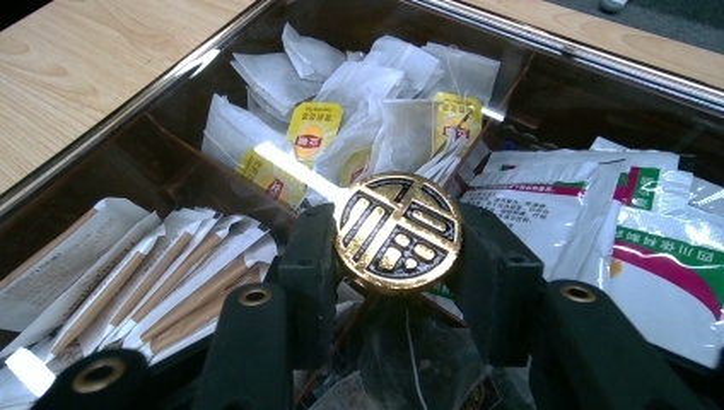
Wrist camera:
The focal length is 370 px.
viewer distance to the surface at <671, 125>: 6 in
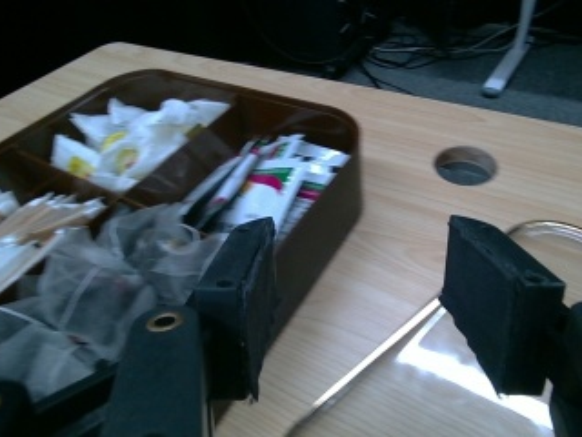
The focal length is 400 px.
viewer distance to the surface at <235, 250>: 3 in
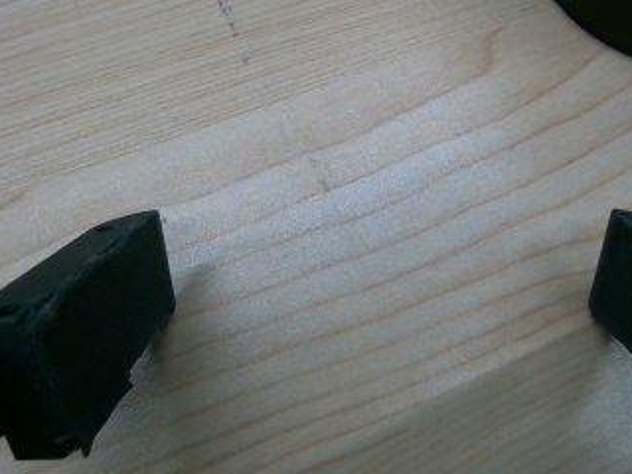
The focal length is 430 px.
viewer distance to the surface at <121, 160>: 4 in
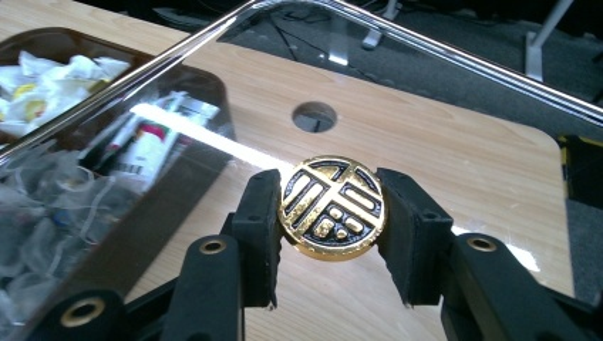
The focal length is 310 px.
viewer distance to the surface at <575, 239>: 39 in
